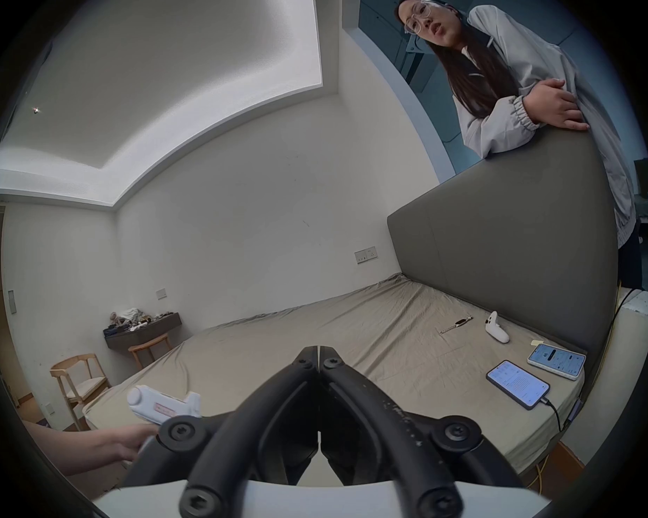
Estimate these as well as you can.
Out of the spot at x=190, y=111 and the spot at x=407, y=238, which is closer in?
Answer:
The spot at x=407, y=238 is the nearer one.
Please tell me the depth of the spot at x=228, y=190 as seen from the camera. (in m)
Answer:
About 1.625 meters.
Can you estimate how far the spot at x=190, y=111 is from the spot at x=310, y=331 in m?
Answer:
About 2.408 meters.
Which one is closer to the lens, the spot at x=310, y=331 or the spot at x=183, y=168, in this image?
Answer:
Closer: the spot at x=310, y=331
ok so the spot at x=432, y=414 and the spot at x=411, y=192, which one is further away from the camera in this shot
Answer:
The farther one is the spot at x=411, y=192.
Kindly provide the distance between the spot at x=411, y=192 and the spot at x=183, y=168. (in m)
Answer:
~2.187 meters
